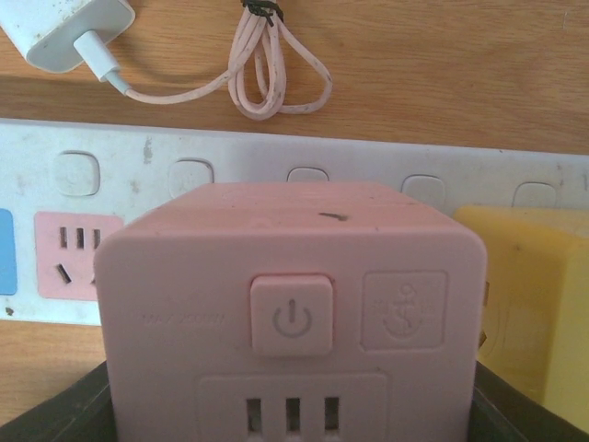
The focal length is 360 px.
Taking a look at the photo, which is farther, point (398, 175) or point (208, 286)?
point (398, 175)

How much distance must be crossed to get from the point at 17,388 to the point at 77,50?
16.2 centimetres

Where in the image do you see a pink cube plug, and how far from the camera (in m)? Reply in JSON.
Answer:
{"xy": [290, 276], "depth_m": 0.052}

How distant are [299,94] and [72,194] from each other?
3.82 inches

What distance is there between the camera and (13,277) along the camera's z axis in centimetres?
13.6

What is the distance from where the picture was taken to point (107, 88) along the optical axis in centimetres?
15.3

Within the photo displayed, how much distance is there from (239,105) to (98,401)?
0.378 feet

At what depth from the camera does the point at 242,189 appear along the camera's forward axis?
0.101 meters

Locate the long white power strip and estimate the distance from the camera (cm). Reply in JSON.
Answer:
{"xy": [230, 166], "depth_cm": 13.0}

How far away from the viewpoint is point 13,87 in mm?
153

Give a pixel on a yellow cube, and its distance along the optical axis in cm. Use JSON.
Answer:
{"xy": [525, 304], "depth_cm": 8.7}

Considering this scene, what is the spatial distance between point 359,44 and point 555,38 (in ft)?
0.270

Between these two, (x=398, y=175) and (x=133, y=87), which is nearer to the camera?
(x=398, y=175)

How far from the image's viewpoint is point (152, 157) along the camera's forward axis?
129 millimetres

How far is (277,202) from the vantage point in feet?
0.256

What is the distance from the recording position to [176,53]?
151 mm

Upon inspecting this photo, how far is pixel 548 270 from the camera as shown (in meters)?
0.080

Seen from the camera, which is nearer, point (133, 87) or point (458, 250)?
point (458, 250)

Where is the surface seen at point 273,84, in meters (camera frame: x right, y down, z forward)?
(-0.007, -0.051, 0.136)

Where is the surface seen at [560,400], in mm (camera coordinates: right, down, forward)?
(59, 40, 79)
